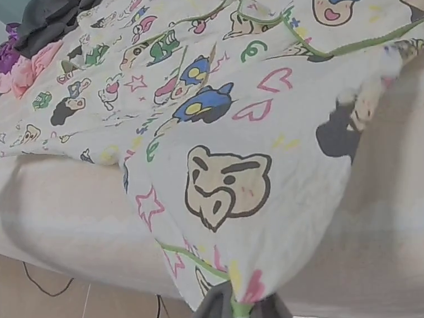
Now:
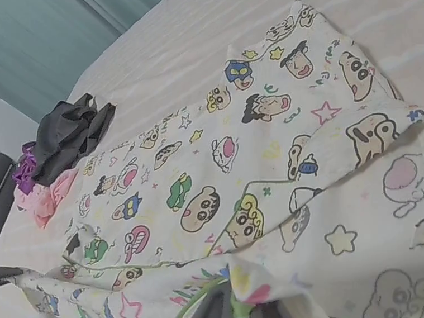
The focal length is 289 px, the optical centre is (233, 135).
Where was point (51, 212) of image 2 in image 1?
[30, 82]
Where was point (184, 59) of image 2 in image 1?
out of view
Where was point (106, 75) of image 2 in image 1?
out of view
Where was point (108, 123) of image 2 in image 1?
out of view
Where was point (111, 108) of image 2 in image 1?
out of view
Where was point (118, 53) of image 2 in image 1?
out of view
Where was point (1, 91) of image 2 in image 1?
out of view
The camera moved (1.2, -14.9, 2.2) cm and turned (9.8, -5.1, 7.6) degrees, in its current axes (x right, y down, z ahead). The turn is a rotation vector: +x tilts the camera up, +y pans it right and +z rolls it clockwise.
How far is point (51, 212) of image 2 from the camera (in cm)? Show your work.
Match in image 1: (30, 82)
Lens distortion: too large to triangulate
Estimated depth ~ 63.9 cm
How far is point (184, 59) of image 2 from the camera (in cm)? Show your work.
Match in image 1: out of view, so can't triangulate
Estimated depth ~ 59.8 cm
